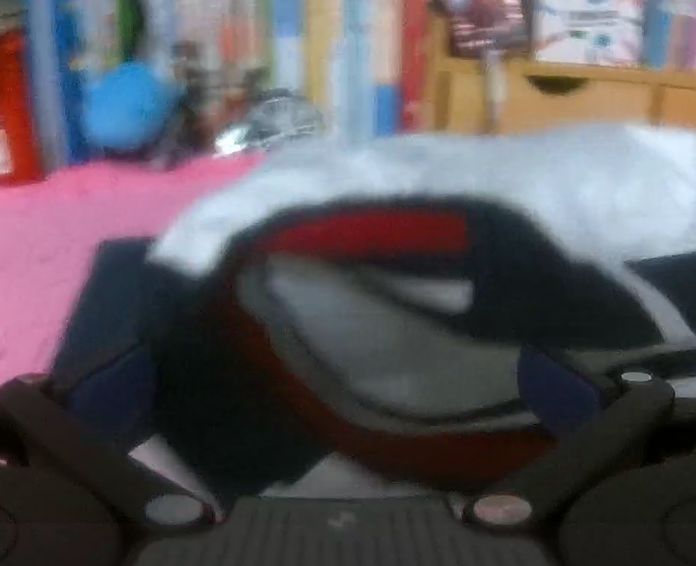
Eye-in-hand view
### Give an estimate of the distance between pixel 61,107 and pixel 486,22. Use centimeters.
38.4 centimetres

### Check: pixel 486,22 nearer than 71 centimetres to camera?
yes

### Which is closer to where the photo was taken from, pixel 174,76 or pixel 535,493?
pixel 535,493

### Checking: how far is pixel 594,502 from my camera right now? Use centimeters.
6.1 centimetres

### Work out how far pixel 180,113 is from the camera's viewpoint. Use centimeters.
45.1 centimetres

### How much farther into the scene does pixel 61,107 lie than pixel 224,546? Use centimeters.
36.6 centimetres

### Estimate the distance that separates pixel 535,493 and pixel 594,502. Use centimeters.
0.8 centimetres

